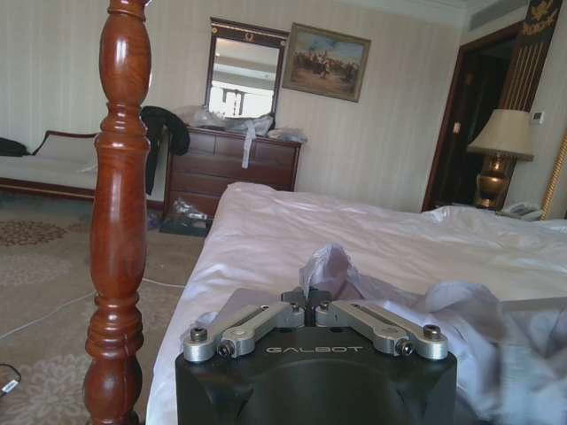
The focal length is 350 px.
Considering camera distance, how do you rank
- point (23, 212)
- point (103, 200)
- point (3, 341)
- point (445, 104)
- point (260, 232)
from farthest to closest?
point (445, 104)
point (23, 212)
point (3, 341)
point (260, 232)
point (103, 200)

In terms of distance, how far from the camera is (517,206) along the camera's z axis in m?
2.336

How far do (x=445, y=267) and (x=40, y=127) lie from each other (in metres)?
3.836

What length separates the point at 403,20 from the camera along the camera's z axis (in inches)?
138.77

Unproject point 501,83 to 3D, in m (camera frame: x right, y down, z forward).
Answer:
(2.181, -1.343, 3.482)

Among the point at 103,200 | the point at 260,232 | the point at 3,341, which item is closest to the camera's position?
the point at 103,200

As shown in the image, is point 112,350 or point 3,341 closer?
point 112,350

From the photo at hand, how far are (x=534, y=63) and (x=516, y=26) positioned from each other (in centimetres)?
49.9

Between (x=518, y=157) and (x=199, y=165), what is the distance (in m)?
2.523

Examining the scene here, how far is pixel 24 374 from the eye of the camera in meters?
1.145

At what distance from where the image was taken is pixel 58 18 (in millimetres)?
3163

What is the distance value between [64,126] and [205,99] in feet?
4.554

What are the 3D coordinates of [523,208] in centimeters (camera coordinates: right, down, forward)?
(159.2, -5.6, 231.6)

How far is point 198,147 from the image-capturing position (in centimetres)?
309.9

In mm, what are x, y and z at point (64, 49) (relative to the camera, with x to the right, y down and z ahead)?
(-2060, -1566, 3221)

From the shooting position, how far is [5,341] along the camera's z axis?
1.289 m

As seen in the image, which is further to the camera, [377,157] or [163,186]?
[377,157]

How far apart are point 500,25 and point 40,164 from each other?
415.9cm

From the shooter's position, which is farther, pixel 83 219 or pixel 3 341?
pixel 83 219

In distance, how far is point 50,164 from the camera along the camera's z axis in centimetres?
295.7

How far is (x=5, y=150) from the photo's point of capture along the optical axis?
309.4 cm

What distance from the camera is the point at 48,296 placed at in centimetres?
164.0

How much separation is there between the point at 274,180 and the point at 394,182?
1484 mm
